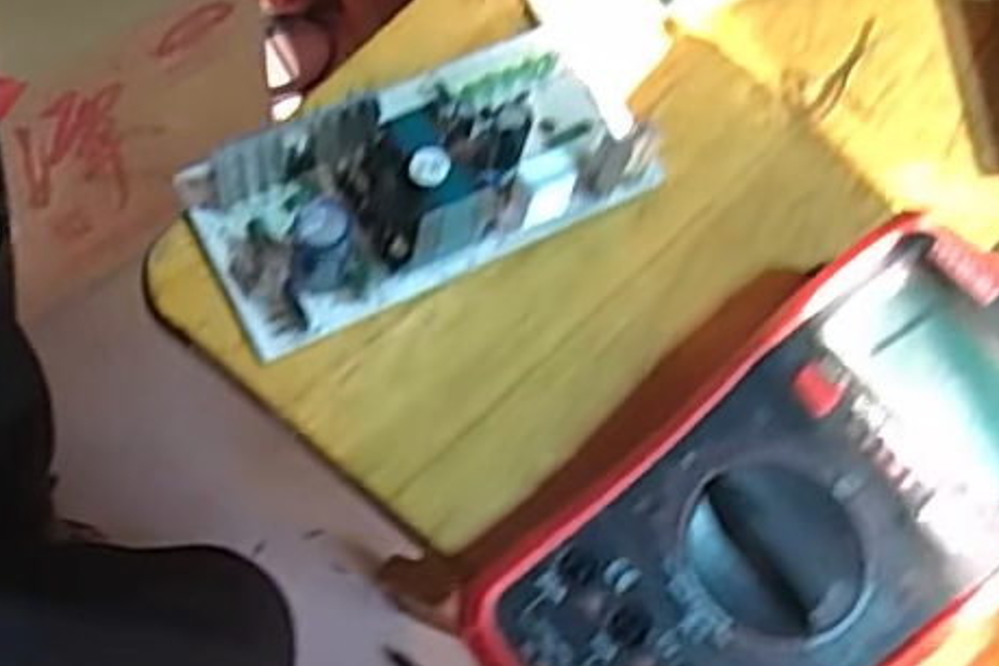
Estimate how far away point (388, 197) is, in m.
0.376
